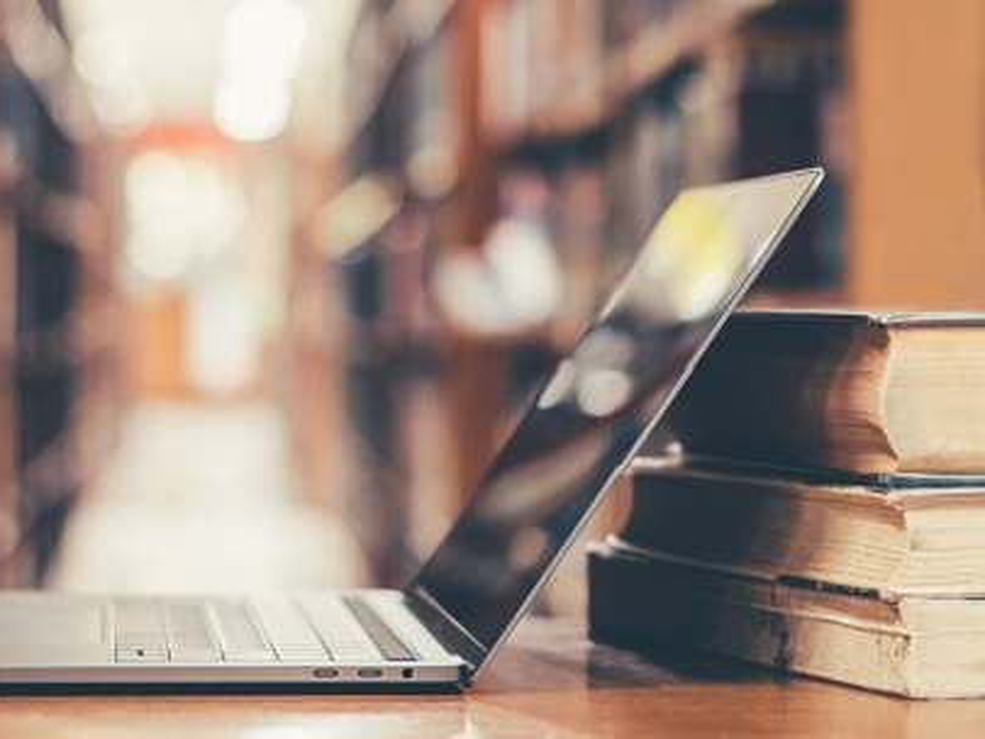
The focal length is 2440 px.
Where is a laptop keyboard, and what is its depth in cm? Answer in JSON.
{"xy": [252, 630], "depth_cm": 84.9}
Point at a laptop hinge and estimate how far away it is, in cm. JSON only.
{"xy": [444, 628], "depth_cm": 84.9}
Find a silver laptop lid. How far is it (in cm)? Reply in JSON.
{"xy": [600, 403], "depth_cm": 85.5}
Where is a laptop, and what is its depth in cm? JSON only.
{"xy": [449, 579], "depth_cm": 88.6}
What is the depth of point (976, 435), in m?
0.787
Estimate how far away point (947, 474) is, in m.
0.789
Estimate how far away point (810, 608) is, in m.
0.817
